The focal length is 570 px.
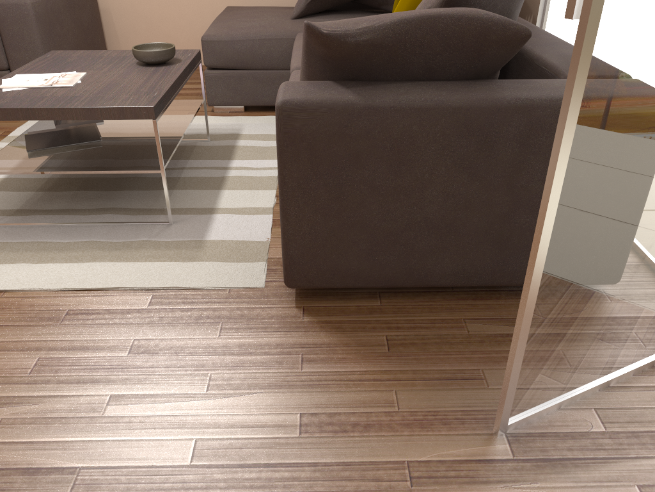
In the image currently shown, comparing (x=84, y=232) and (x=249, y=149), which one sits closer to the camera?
(x=84, y=232)

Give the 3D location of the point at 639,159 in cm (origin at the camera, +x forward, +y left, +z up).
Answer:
(129, -71, 20)

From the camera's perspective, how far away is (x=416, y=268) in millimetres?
2034

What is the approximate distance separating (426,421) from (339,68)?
1149mm

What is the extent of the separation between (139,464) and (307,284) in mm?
832

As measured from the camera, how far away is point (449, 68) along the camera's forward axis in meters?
1.87

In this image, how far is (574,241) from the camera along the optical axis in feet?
4.35

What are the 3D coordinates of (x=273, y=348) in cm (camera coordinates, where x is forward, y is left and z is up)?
(189, 18, -34)

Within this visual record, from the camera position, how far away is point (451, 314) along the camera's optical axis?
80.6 inches

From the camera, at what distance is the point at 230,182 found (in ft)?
9.96

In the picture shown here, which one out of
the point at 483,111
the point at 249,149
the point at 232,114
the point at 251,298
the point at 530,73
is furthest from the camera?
the point at 232,114

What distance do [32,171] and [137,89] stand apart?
582mm

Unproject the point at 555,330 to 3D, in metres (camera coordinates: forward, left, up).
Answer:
(1.47, -0.59, -0.22)

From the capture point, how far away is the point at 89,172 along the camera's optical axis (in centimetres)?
249

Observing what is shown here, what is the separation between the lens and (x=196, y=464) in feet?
4.90

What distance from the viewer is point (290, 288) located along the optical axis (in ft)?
7.18

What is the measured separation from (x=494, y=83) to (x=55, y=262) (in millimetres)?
1834

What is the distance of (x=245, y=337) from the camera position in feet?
6.36

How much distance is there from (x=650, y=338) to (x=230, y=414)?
128cm

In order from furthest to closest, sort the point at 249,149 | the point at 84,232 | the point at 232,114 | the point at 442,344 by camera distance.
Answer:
the point at 232,114 → the point at 249,149 → the point at 84,232 → the point at 442,344

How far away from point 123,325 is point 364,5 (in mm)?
3626

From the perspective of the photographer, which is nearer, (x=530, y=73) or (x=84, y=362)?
(x=84, y=362)

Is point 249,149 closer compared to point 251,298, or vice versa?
point 251,298
